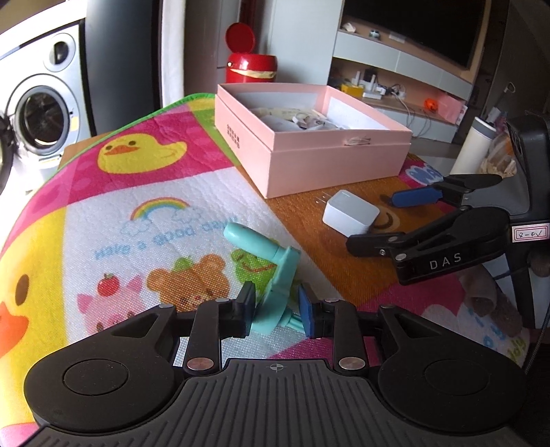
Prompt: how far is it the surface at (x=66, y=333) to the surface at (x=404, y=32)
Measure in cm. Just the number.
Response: 244.5

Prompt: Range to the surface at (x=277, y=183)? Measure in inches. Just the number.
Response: 9.5

